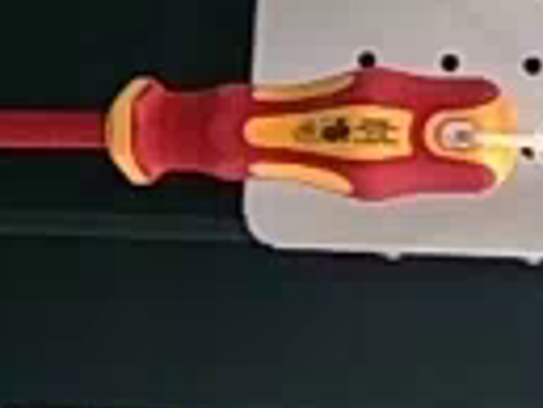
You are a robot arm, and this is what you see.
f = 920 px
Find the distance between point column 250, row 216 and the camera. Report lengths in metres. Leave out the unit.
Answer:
0.326
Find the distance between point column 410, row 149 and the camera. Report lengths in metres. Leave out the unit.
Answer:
0.218
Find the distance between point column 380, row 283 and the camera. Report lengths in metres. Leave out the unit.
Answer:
0.357
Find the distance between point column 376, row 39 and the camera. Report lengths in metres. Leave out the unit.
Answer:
0.318
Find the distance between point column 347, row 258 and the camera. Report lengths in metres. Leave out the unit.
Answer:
0.360
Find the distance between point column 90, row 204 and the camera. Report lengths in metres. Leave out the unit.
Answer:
0.378
